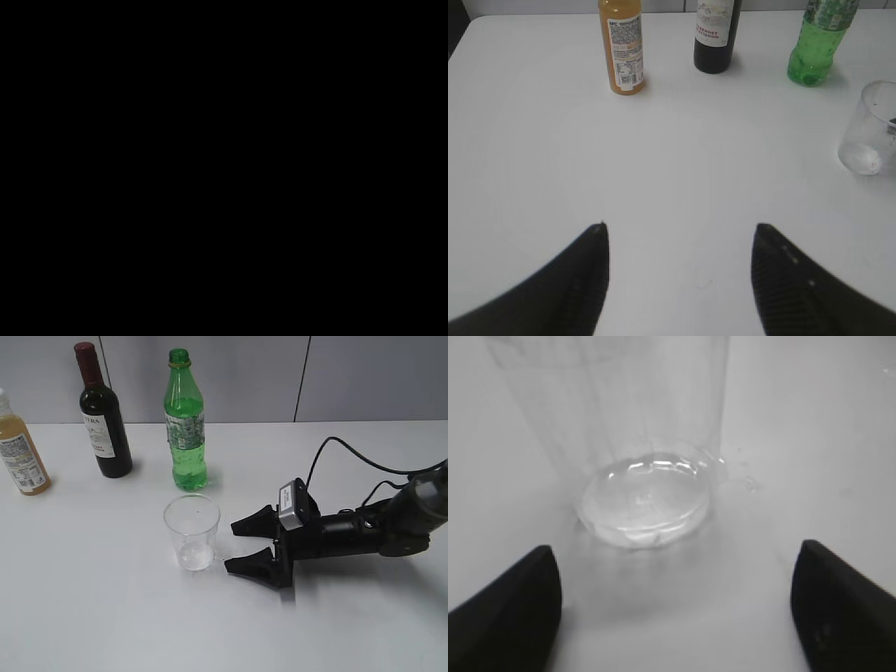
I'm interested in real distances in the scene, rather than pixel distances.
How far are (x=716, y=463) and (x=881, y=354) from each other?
0.118 meters

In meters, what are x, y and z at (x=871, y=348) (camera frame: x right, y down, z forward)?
(0.108, -0.084, 0.221)

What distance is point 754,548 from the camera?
13.6 cm

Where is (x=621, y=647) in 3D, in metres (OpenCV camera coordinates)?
(-0.014, 0.040, 0.117)

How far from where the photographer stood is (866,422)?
174 millimetres

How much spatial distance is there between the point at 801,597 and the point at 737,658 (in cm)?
2.4

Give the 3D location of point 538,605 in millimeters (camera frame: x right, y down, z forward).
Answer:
(-34, 25, 106)

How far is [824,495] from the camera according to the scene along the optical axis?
147mm

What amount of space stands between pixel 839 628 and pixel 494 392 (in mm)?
232

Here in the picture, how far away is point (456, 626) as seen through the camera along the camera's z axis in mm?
81

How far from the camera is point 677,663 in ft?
0.367

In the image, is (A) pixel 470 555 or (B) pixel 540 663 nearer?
(B) pixel 540 663

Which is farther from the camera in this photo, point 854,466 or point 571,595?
point 854,466

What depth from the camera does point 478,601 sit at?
90 mm

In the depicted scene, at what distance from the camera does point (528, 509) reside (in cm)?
16.8

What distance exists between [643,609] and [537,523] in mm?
62

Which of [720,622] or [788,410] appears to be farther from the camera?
[788,410]

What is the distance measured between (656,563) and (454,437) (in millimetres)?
145

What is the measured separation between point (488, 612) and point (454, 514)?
10.2cm

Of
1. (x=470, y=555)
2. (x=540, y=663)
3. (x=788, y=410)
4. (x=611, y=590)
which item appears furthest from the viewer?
(x=788, y=410)

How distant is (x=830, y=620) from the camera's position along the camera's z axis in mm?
97

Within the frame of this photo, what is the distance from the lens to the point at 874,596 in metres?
0.089

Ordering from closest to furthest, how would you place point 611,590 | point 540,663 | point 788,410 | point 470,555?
point 540,663
point 611,590
point 470,555
point 788,410
